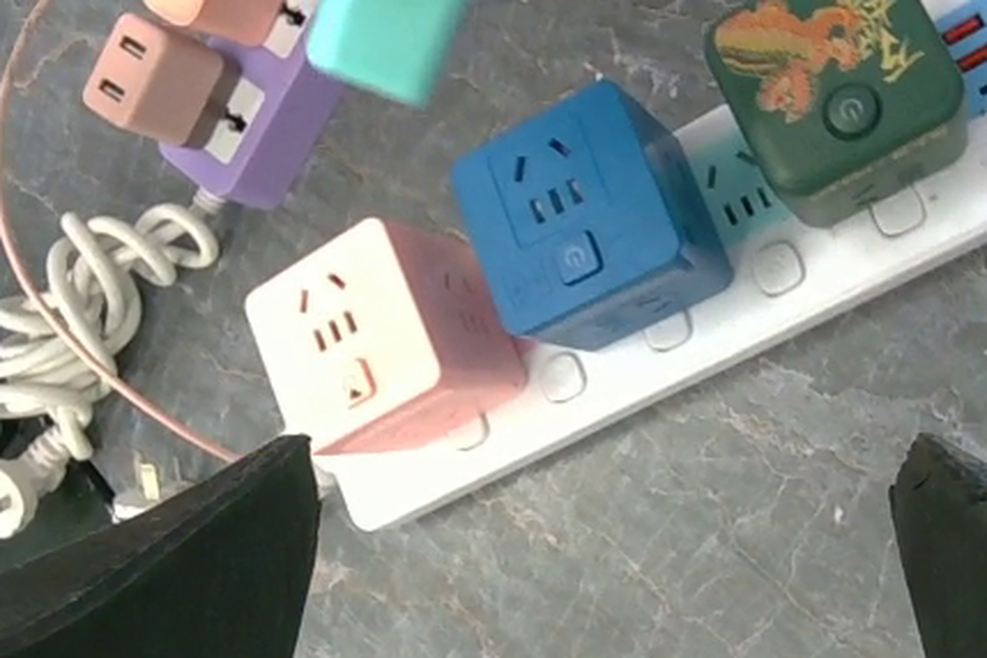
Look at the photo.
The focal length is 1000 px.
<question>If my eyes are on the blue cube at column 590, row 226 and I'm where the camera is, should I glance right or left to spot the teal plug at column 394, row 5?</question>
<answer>left</answer>
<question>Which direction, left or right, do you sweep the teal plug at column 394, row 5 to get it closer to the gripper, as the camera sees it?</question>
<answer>right</answer>
